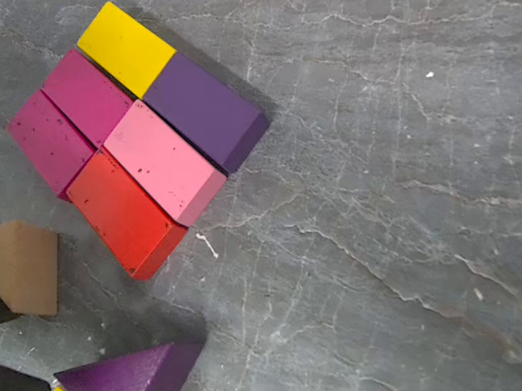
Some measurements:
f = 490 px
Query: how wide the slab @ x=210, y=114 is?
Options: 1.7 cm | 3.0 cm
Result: 3.0 cm
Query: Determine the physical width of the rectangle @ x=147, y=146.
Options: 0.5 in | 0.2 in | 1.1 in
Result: 1.1 in
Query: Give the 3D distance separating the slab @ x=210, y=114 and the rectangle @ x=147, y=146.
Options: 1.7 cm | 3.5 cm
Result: 3.5 cm
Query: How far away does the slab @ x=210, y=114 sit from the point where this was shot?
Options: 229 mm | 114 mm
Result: 229 mm
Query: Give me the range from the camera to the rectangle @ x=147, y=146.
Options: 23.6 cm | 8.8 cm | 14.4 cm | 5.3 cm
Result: 23.6 cm
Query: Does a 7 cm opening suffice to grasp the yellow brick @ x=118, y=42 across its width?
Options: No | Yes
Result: Yes
